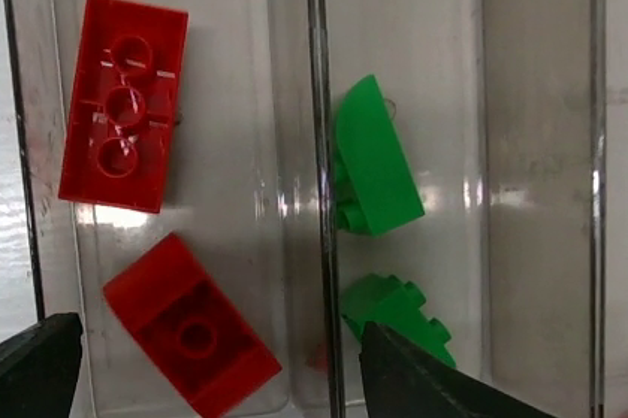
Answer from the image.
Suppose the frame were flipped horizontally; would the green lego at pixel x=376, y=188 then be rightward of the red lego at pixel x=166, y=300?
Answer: no
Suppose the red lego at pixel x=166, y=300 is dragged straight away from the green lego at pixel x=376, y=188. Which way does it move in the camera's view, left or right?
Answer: left
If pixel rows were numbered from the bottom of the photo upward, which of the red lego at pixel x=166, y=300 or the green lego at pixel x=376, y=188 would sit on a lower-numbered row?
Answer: the red lego
